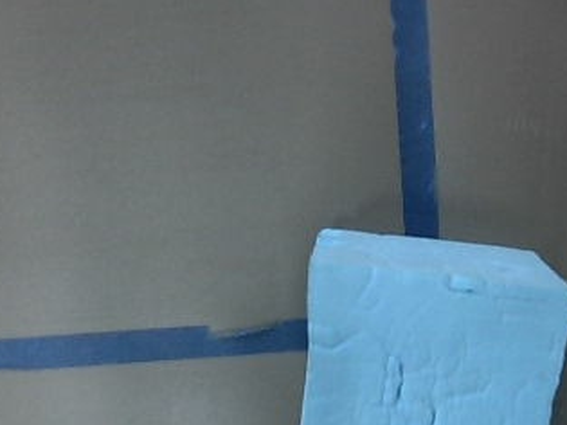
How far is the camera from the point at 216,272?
24.3cm

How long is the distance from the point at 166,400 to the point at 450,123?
0.380 feet

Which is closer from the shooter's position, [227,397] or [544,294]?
[544,294]

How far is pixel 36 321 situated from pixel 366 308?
11.5 centimetres

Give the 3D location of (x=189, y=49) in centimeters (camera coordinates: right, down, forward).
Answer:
(-2.5, -4.4, 23.7)

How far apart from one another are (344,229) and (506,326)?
7.1cm

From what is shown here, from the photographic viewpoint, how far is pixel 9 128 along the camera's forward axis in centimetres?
24.5

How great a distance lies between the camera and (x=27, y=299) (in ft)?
0.821

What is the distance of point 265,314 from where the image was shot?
0.797 feet

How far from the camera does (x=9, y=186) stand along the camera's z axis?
247 mm

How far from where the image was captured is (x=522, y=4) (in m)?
0.226

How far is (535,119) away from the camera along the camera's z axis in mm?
228

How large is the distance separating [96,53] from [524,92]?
0.118 m

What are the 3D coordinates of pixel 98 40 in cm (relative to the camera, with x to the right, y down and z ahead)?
(-5.0, -4.7, 24.0)

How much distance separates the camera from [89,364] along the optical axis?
0.250 m

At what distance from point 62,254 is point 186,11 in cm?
7.7

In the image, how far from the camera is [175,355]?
0.247 metres

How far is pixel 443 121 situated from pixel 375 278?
0.070 m

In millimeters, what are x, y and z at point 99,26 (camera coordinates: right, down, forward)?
(-50, -50, 239)

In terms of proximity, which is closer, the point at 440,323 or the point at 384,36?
the point at 440,323

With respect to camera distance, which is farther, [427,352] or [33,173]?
[33,173]
